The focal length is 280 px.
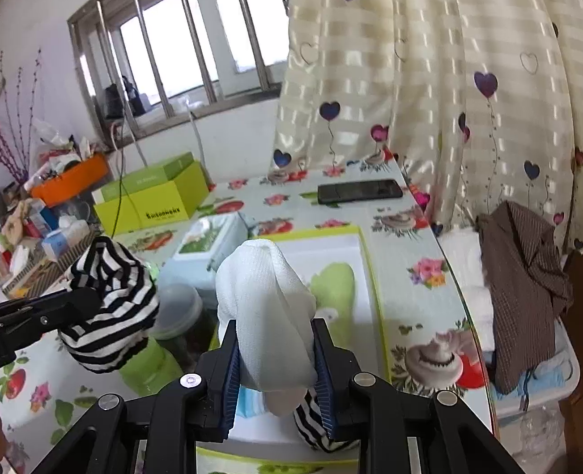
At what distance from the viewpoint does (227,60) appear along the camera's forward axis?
62.2 cm

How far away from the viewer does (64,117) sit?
25.71 inches

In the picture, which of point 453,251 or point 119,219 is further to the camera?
point 119,219

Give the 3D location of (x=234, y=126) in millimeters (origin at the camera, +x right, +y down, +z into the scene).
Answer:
(-139, -278, 639)

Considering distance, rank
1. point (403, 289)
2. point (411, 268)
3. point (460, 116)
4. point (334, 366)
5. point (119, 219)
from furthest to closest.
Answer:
point (119, 219), point (460, 116), point (411, 268), point (403, 289), point (334, 366)

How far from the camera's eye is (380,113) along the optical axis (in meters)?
0.520

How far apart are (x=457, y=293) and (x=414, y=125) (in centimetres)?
43.1

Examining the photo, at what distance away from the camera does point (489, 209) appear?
61.2 cm

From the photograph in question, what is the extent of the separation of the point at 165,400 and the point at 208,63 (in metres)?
0.798

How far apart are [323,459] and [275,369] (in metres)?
0.138

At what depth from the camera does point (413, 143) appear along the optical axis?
572 mm

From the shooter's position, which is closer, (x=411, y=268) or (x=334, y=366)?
(x=334, y=366)

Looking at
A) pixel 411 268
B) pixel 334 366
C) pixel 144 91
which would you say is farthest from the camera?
pixel 144 91

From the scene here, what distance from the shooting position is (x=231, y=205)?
59.5 cm

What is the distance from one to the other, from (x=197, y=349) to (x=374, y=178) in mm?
485

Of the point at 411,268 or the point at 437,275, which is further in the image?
the point at 411,268

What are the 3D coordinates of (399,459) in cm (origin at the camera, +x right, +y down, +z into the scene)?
(2.6, 4.9, 4.4)

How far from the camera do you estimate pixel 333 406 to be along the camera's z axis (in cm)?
6.9

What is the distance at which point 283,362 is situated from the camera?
92mm

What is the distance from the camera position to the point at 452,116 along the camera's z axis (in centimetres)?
45.1

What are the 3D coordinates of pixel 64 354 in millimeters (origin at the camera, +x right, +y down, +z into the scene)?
(-341, 171, 281)

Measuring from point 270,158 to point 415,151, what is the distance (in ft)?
1.167

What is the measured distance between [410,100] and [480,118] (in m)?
0.195
